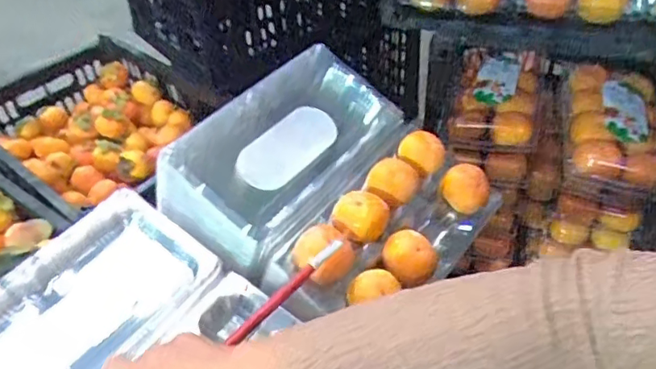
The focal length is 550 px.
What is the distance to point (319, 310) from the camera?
516 millimetres

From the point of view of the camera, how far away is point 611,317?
28.0cm

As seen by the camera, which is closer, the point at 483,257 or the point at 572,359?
the point at 572,359

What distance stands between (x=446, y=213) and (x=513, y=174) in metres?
0.285

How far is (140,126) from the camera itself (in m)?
1.116

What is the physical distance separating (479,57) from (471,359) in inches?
24.54

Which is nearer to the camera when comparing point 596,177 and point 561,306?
point 561,306

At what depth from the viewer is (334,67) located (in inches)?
25.70

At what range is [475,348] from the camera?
0.311 m

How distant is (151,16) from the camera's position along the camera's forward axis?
1.055 meters

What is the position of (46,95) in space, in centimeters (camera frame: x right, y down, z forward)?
(-57.6, -18.2, 112.6)

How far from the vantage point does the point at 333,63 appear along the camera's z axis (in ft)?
2.140

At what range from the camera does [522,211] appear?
886 mm

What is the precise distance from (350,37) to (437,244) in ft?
2.181

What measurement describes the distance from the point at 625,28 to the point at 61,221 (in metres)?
0.787

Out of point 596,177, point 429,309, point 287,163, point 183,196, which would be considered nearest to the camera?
point 429,309

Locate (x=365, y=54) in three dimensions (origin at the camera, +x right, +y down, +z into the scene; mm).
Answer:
(83, -287, 1217)

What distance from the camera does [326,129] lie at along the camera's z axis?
25.80 inches

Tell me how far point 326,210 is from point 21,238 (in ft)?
1.422

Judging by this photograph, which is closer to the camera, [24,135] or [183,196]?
[183,196]

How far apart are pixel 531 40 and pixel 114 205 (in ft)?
2.002

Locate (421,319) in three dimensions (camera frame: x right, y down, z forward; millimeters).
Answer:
(55, 80, 326)

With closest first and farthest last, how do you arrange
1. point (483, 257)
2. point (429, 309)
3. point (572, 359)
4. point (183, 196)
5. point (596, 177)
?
point (572, 359)
point (429, 309)
point (183, 196)
point (596, 177)
point (483, 257)
